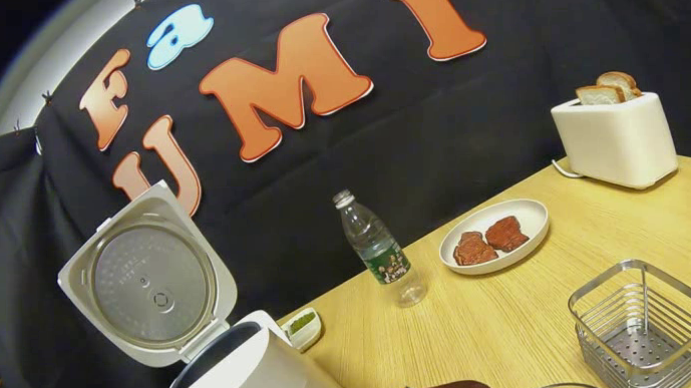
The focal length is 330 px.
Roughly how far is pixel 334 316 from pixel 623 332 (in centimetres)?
52.0

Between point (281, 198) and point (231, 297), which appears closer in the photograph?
point (231, 297)

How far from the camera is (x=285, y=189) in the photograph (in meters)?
0.78

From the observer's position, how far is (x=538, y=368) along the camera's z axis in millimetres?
211

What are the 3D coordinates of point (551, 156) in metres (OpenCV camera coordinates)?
(0.509, -0.130, 0.692)

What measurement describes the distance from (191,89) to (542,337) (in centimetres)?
92.8

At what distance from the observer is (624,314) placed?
18.4 centimetres

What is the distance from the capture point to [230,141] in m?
0.76

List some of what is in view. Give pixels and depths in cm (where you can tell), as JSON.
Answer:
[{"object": "small dish", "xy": [304, 324], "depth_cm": 61.8}, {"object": "water bottle", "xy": [382, 247]}, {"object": "wire chopstick holder", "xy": [643, 335]}]

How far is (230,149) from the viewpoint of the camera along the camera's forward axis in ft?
2.52

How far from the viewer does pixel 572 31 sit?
1.971 feet

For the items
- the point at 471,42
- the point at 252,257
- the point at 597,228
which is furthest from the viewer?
the point at 252,257

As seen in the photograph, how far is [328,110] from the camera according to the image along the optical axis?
72.9cm

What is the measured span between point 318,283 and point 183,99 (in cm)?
67.9

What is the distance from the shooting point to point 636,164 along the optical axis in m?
0.32

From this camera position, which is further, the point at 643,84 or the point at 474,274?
the point at 643,84

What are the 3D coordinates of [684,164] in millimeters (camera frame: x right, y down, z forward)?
(550, -100, 311)

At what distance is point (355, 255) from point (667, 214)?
68.6 cm
